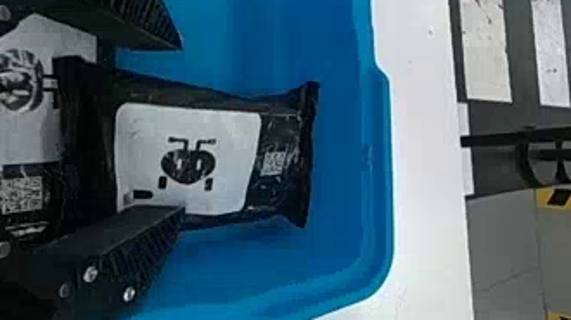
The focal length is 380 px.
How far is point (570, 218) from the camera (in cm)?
176.9
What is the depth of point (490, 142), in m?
1.384
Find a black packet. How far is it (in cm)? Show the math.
Position in the image: (199, 149)
Endpoints: (64, 145), (310, 139)
Apparent span = √((310 − 64)² + (145 − 139)²) = 246 px
Physical span ≈ 12.0 cm
Depth = focal length × physical span / apparent span = 380 × 12.0 / 246 = 18.5 cm
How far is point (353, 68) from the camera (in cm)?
21.4
